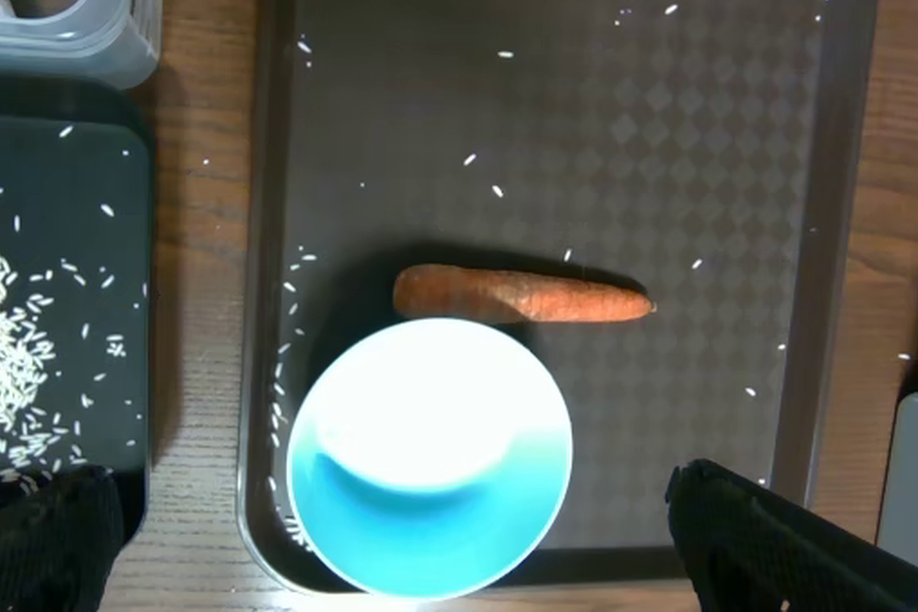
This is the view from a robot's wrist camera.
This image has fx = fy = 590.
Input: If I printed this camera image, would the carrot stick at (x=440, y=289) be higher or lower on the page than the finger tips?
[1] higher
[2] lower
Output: 1
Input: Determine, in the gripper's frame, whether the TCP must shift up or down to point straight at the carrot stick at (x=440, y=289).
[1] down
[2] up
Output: 1
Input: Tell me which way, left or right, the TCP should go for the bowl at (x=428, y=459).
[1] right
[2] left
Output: 1
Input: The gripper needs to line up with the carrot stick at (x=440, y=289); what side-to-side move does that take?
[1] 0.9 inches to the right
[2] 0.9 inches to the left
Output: 1
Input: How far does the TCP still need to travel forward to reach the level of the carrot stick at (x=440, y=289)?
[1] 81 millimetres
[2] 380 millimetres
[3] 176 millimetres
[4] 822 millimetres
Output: 3
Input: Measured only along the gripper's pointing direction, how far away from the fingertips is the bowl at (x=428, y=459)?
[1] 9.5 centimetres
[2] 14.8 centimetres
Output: 2
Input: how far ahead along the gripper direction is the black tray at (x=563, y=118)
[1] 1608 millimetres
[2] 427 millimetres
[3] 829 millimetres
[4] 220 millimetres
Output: 4
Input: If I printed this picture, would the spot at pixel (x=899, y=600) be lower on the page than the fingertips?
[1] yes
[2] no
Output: 1
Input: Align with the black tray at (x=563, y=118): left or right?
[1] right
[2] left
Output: 1
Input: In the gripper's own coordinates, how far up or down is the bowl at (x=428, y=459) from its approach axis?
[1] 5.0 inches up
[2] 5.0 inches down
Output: 2
